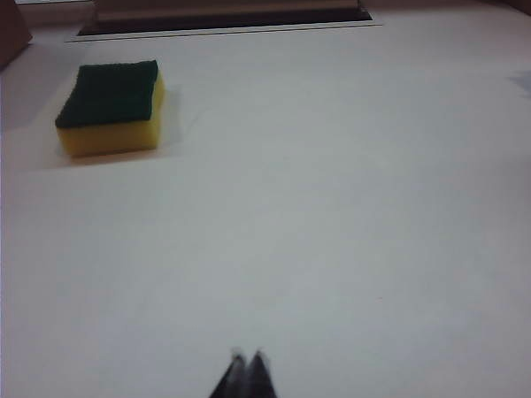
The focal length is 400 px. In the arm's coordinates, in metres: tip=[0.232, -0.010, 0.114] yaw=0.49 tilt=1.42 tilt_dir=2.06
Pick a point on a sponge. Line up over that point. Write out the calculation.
Sponge: at (110, 108)
Spot straight below the gripper: below the image
Error right in the image ≈ -0.139 m
Error up in the image ≈ 0.239 m
Image right, in the arm's axes = (cos(yaw), sin(yaw)) = (cos(0.49), sin(0.49)) = (0.882, 0.471)
Image up, in the arm's axes = (-sin(yaw), cos(yaw)) = (-0.471, 0.882)
Move = error right · image right + error up · image up = -0.139 · (0.882, 0.471) + 0.239 · (-0.471, 0.882) = (-0.235, 0.145) m
Target = tip + move = (0.232, -0.010) + (-0.235, 0.145) = (-0.003, 0.135) m
Distance to move = √((-0.235)² + 0.145²) = 0.276 m
Lined up already (within 0.02 m)? 0.276 ≥ 0.02, so no
